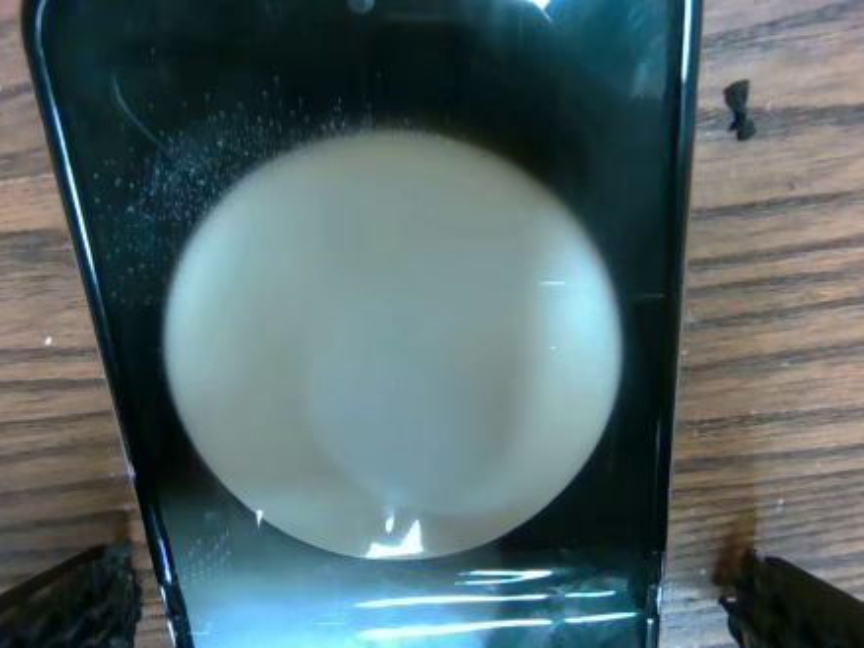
<question>Hey, is the phone at [380, 641] within 3 cm of your fingertips right now? Answer yes or no.</question>
<answer>Yes</answer>
